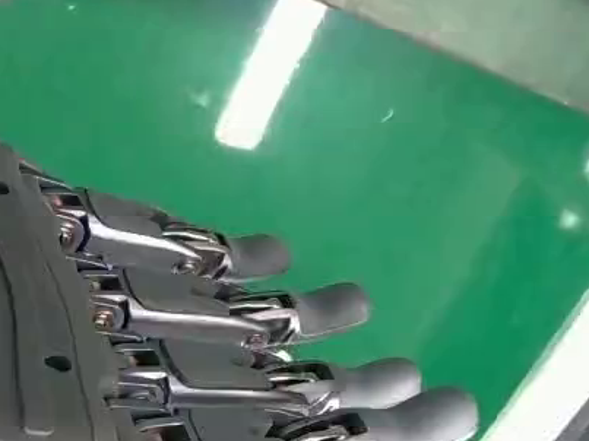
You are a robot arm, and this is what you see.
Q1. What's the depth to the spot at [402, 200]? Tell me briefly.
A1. Its depth is about 46.5 centimeters.

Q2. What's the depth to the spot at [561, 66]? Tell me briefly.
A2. Its depth is about 38.2 centimeters.

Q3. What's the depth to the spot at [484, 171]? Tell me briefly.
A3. Its depth is about 48.5 centimeters.

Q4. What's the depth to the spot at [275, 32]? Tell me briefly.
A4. Its depth is about 33.3 centimeters.

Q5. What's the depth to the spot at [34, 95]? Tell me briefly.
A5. Its depth is about 30.3 centimeters.

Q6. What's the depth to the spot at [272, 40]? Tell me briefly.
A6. Its depth is about 33.4 centimeters.

